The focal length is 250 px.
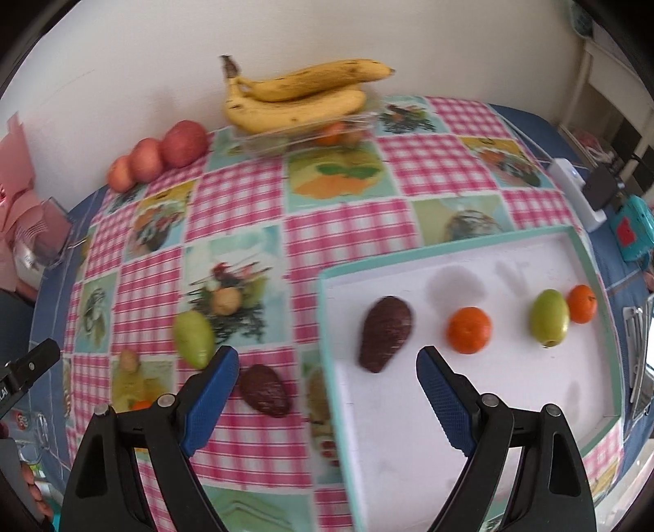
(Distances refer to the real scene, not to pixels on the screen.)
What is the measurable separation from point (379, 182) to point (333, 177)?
5.0cm

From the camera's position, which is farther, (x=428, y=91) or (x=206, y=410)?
(x=428, y=91)

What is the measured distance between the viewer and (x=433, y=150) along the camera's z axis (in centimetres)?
26.7

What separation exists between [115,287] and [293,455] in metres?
0.30

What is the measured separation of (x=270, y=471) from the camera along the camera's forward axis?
159 millimetres

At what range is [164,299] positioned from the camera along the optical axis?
0.23 m

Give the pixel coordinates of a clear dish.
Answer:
[266,143]

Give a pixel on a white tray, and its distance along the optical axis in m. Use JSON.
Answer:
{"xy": [408, 429], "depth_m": 0.159}

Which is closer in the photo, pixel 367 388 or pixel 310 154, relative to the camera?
pixel 367 388

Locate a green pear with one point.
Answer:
(549,318)

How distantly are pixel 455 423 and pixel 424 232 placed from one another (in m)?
0.19

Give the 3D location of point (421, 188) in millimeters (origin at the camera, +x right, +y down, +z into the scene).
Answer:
(100, -97, 238)

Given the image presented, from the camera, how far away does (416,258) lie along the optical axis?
19.5 cm

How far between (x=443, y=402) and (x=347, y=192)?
0.715ft

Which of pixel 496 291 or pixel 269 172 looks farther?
pixel 269 172

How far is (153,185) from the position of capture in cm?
32.6

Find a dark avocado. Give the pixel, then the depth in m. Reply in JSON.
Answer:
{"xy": [263, 390], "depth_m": 0.164}

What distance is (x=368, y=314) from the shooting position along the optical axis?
177mm

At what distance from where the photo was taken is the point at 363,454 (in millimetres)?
156

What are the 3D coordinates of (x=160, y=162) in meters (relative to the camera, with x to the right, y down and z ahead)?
(-0.273, -0.196, 0.314)

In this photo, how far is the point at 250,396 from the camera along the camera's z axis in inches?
6.47
